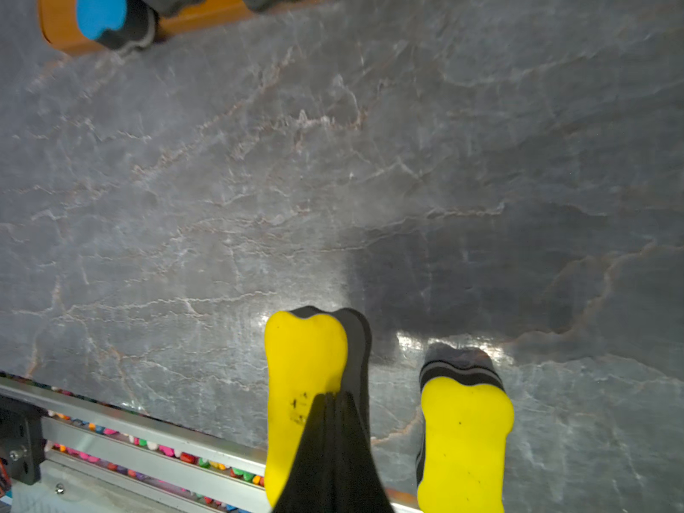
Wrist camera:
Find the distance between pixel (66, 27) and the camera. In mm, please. 180 millimeters
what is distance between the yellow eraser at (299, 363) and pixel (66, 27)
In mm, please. 259 millimeters
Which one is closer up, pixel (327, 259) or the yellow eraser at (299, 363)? the yellow eraser at (299, 363)
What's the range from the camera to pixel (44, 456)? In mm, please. 263 millimeters
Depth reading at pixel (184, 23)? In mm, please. 164 millimeters
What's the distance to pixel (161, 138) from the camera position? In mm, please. 183 millimeters
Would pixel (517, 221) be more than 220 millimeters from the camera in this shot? no
